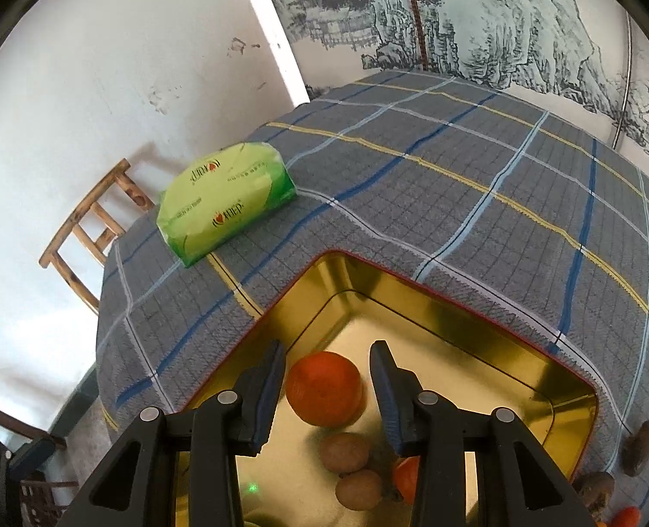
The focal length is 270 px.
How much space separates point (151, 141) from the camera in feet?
2.223

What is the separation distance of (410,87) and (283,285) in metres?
0.450

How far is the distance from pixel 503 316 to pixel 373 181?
17.3 centimetres

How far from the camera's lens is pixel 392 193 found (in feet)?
0.771

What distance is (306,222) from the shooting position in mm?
218

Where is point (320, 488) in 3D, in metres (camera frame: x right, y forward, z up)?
(-0.003, 0.113, -0.130)

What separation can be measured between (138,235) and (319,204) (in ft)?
0.937

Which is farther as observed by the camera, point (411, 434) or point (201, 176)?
point (201, 176)

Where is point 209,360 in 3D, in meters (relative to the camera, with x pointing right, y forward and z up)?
(-0.085, 0.173, -0.070)

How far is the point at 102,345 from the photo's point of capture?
0.701ft

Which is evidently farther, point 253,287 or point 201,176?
point 201,176

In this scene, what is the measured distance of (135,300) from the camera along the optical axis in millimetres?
242

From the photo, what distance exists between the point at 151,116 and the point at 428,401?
3.175 feet

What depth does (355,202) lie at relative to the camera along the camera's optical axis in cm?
23.4

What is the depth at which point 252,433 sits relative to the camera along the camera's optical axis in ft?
0.205

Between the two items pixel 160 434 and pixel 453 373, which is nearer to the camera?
pixel 160 434

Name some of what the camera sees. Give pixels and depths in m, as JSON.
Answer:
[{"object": "small red fruit", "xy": [405, 478], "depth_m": 0.089}, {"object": "green tissue pack", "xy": [225, 203], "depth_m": 0.222}]

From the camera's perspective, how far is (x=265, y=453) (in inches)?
5.18
